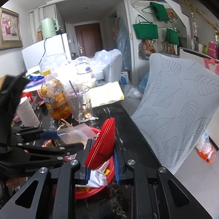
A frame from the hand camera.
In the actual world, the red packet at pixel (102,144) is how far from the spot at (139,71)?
around 204.3 centimetres
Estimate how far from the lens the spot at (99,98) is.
around 41.9 centimetres
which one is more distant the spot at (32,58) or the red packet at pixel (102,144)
the spot at (32,58)
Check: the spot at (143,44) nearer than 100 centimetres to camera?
no
